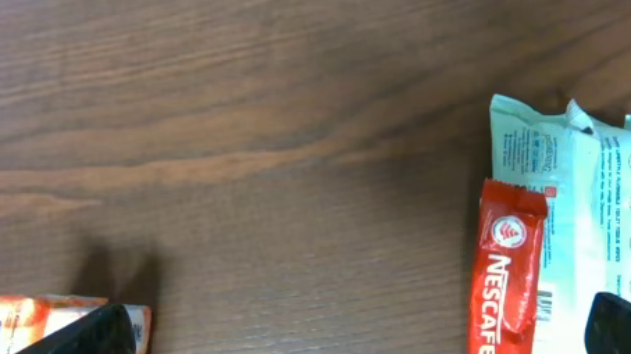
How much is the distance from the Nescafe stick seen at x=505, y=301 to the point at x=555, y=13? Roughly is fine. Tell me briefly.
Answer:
I'd say 17 cm.
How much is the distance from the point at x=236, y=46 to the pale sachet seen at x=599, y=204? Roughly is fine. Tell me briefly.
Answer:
I'd say 22 cm.
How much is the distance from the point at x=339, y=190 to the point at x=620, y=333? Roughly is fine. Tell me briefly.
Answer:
I'd say 18 cm.
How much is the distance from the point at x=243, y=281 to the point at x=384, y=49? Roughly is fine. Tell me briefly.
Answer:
I'd say 16 cm.
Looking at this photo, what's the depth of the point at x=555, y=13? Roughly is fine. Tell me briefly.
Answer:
The depth is 25 cm.
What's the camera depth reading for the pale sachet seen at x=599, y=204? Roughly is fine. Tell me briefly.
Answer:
I'd estimate 20 cm.
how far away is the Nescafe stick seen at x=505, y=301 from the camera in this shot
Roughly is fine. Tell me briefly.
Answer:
19 cm, roughly.
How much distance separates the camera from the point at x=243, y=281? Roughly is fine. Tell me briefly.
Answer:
The camera is 25 cm from the point at x=243, y=281.
